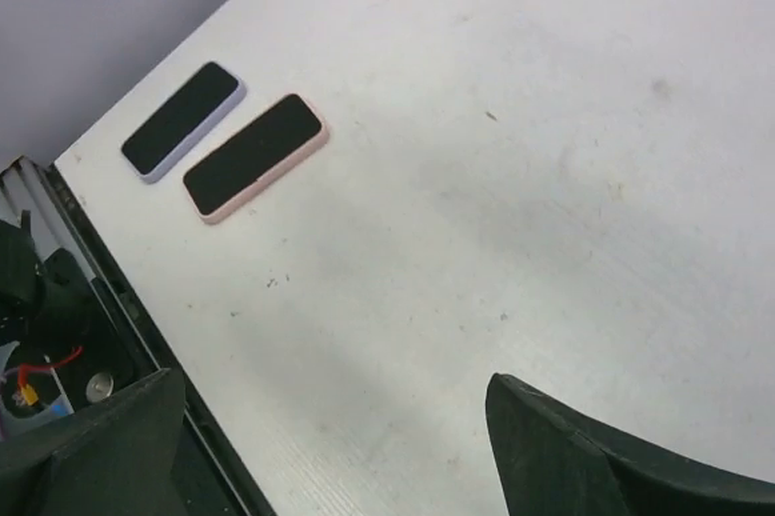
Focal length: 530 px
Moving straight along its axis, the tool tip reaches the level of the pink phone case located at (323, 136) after 36.9 cm.
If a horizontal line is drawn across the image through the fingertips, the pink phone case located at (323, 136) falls above it.
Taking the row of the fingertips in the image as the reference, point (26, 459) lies below it.
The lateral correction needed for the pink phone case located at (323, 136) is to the left.
